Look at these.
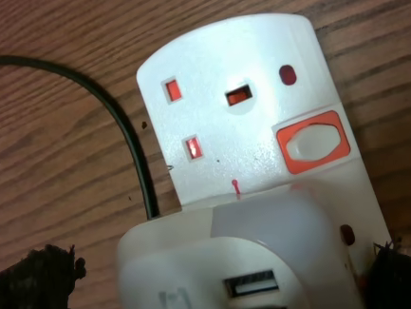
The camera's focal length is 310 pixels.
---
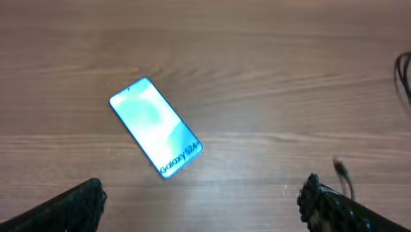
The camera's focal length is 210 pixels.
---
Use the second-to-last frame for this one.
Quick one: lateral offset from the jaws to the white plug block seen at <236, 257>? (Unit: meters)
It comes to 0.003 m right.
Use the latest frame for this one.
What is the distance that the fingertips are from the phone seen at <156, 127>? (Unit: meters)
About 0.235 m from the phone seen at <156, 127>.
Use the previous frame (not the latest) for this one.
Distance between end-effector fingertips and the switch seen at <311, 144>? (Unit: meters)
I'd put it at 0.047 m.
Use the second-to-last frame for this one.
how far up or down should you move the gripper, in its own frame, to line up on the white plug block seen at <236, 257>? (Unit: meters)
Offset is 0.017 m up.
